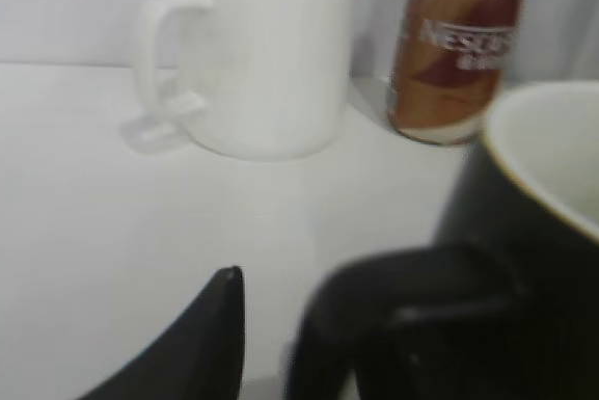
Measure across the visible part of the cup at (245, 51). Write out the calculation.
True span ≈ 10.4 cm
Edges: (135, 41), (349, 62)
Span in the image = sqrt((349 - 135)^2 + (62 - 41)^2) = 215 px
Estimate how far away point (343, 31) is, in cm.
24.4
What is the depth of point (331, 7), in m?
0.229
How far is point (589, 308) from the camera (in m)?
0.070
